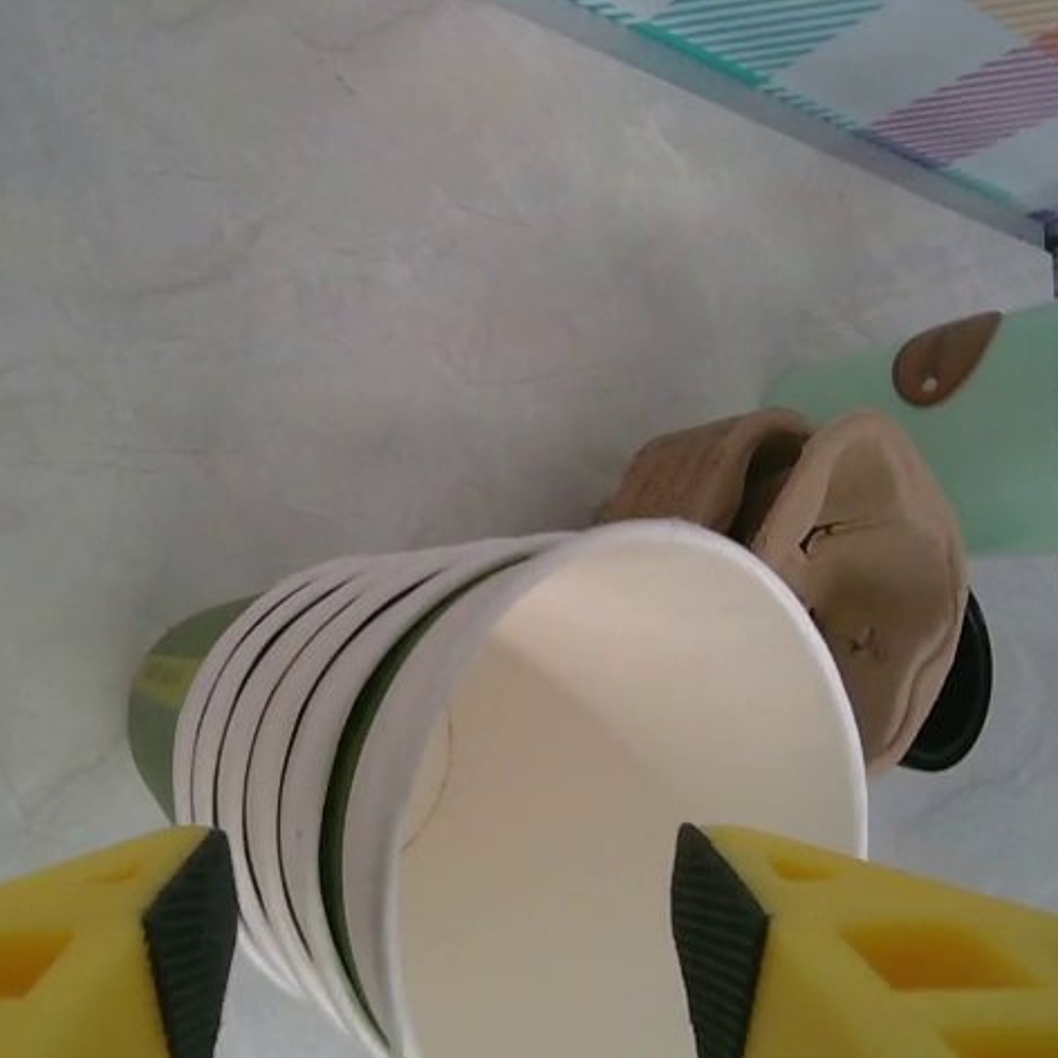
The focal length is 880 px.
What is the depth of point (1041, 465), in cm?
32.0
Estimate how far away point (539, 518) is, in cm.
35.0
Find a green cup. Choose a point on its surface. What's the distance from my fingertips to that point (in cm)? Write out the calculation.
Where the fingertips would meet: pixel (454, 871), depth: about 9.3 cm
Green cup: pixel (1021, 411), depth: about 32.2 cm
Forward = object depth - fingertip depth = 32.2 - 9.3 = 22.9 cm
Right of the fingertips: about 21.1 cm
Down from the fingertips: about -8.2 cm
Distance = sqrt(forward^2 + right^2 + down^2) = sqrt(22.9^2 + 21.1^2 + (-8.2)^2) = 32.2 cm
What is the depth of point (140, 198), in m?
0.276
